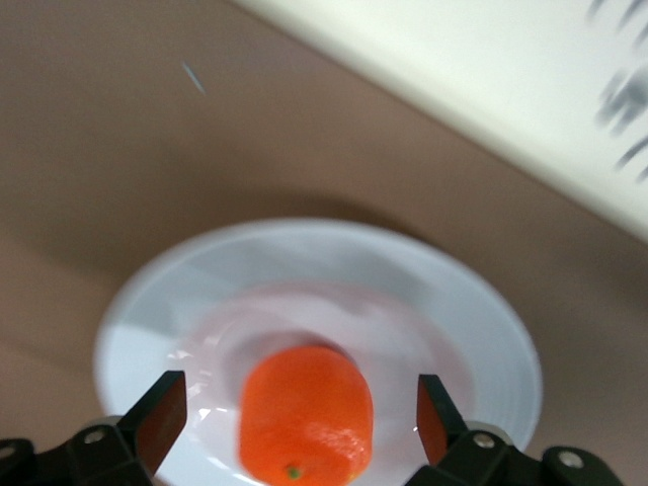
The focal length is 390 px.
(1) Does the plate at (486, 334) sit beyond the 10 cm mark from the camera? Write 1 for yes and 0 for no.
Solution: 1
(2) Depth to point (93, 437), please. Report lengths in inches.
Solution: 4.1 in
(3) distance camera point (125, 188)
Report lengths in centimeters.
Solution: 18.3 cm
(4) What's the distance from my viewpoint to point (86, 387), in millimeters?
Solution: 245 mm
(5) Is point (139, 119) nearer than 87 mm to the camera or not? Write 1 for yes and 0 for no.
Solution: 0
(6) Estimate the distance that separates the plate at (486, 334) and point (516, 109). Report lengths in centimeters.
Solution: 10.1 cm
